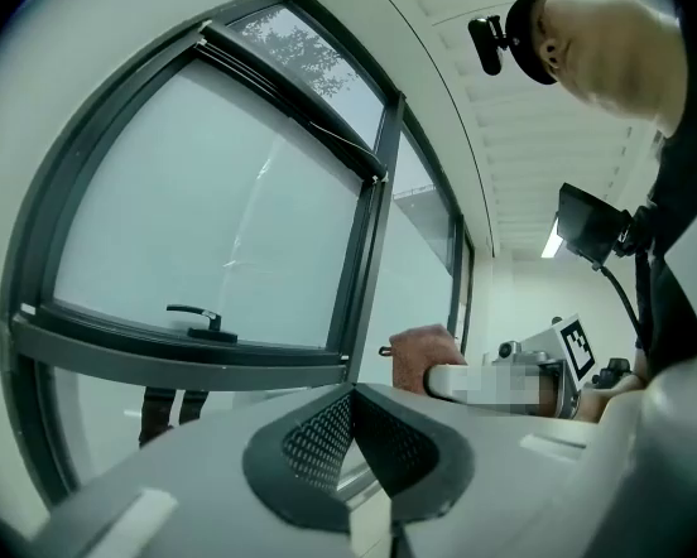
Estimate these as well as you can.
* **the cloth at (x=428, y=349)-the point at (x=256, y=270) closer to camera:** cloth at (x=428, y=349)
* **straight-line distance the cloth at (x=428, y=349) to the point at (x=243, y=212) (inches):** 21.4
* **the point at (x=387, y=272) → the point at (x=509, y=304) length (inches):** 121.7
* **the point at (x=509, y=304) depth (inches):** 104.4
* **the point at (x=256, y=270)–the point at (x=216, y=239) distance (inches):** 5.4
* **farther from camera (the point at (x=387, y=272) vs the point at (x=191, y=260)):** point at (x=387, y=272)
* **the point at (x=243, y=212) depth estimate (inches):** 18.9
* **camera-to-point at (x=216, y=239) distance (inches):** 16.9
